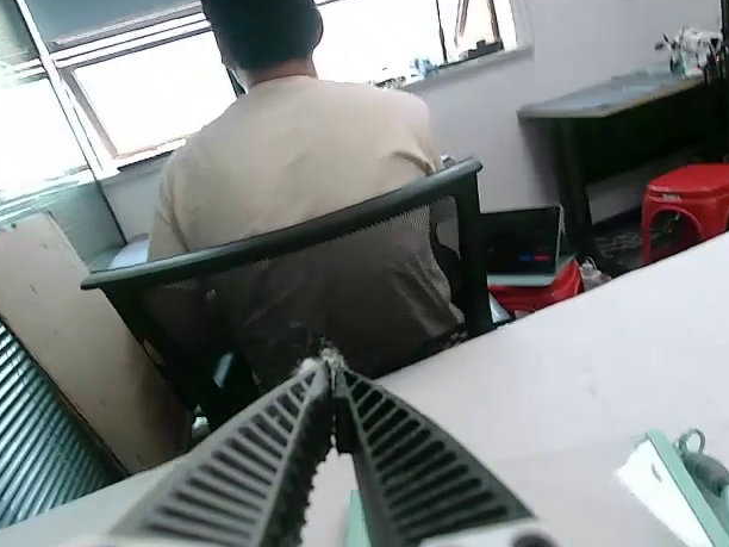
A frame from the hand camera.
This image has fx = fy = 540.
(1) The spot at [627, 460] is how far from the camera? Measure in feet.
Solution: 1.2 feet
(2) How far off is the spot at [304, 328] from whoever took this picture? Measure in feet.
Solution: 2.6 feet
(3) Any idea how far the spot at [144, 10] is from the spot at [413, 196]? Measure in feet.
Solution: 5.8 feet
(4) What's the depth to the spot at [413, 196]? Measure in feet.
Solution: 2.2 feet
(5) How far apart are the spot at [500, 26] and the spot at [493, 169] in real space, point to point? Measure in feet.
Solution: 1.9 feet
